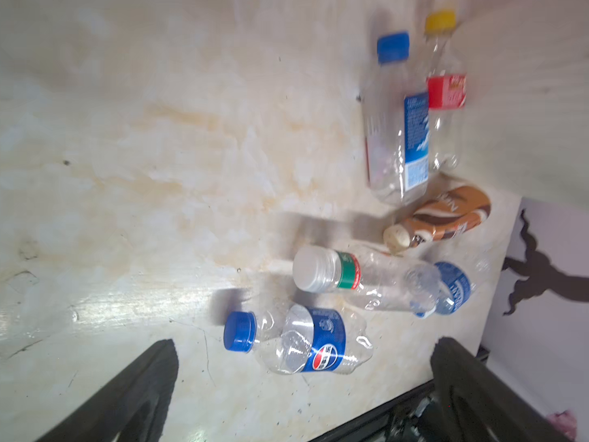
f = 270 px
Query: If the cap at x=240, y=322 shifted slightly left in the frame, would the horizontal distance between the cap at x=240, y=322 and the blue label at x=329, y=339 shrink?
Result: no
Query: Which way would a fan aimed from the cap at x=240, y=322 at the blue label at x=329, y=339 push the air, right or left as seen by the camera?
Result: right
